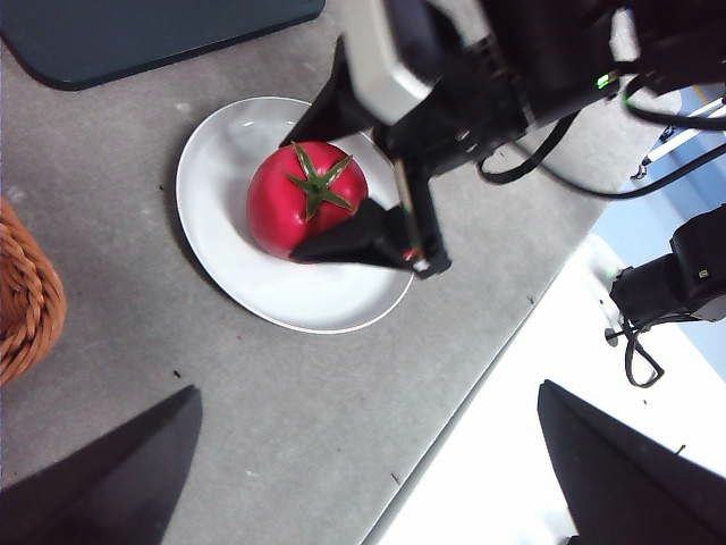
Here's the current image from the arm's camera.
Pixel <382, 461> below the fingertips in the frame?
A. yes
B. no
A
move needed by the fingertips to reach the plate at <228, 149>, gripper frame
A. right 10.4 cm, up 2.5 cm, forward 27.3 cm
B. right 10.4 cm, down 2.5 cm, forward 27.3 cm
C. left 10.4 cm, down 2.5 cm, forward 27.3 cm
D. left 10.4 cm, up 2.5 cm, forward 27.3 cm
D
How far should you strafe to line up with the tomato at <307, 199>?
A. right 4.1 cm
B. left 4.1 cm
B
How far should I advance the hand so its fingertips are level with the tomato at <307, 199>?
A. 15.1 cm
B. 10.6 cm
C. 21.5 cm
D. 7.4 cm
C
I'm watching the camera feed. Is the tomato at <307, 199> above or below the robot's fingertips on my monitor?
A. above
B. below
A
